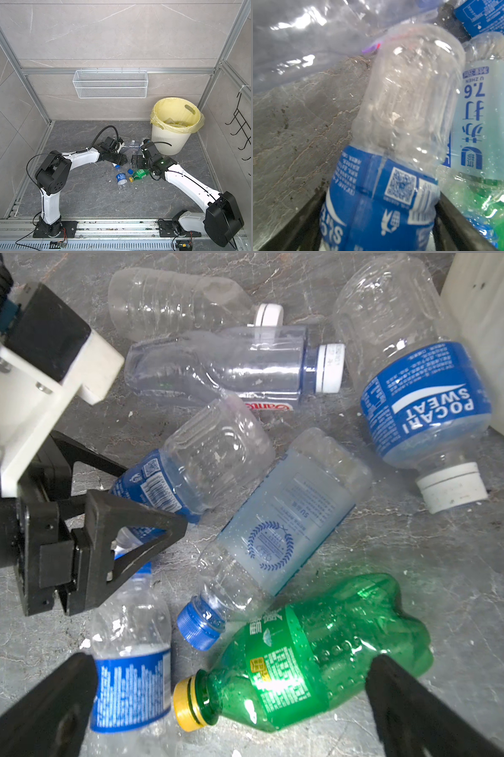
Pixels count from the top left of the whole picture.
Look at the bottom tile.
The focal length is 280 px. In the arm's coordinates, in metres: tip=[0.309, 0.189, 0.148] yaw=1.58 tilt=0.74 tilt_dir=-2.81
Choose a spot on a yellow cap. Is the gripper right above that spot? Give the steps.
Yellow cap: at (186, 704)
Where the gripper would land: (269, 623)
Gap right in the image ≈ -0.057 m
Gap up in the image ≈ -0.049 m
Image right, in the arm's axes = (cos(yaw), sin(yaw)) = (cos(1.58), sin(1.58)) = (-0.009, 1.000)
Image up, in the arm's axes = (-sin(yaw), cos(yaw)) = (-1.000, -0.009)
Move = gap right × image right + gap up × image up = -0.057 × (-0.009, 1.000) + (-0.049) × (-1.000, -0.009) = (0.050, -0.057) m
Goal = tip + move = (0.309, 0.189) + (0.050, -0.057) = (0.359, 0.132) m
Length of the move = √(0.050² + (-0.057)²) = 0.076 m
Lined up (within 0.02 m)? 0.076 ≥ 0.02, so no
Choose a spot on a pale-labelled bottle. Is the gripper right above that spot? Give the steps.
Pale-labelled bottle: at (291, 515)
Where the gripper would land: (269, 623)
Gap right in the image ≈ 0.019 m
Gap up in the image ≈ 0.063 m
Image right, in the arm's axes = (cos(yaw), sin(yaw)) = (cos(1.58), sin(1.58)) = (-0.009, 1.000)
Image up, in the arm's axes = (-sin(yaw), cos(yaw)) = (-1.000, -0.009)
Move = gap right × image right + gap up × image up = 0.019 × (-0.009, 1.000) + 0.063 × (-1.000, -0.009) = (-0.063, 0.018) m
Goal = tip + move = (0.309, 0.189) + (-0.063, 0.018) = (0.246, 0.207) m
Length of the move = √((-0.063)² + 0.018²) = 0.066 m
Lined up (within 0.02 m)? 0.066 ≥ 0.02, so no
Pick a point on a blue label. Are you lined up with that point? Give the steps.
Blue label: at (160, 487)
Where the gripper would land: (269, 623)
Gap right in the image ≈ -0.074 m
Gap up in the image ≈ 0.088 m
Image right, in the arm's axes = (cos(yaw), sin(yaw)) = (cos(1.58), sin(1.58)) = (-0.009, 1.000)
Image up, in the arm's axes = (-sin(yaw), cos(yaw)) = (-1.000, -0.009)
Move = gap right × image right + gap up × image up = -0.074 × (-0.009, 1.000) + 0.088 × (-1.000, -0.009) = (-0.087, -0.075) m
Goal = tip + move = (0.309, 0.189) + (-0.087, -0.075) = (0.222, 0.114) m
Length of the move = √((-0.087)² + (-0.075)²) = 0.115 m
Lined up (within 0.02 m)? 0.115 ≥ 0.02, so no
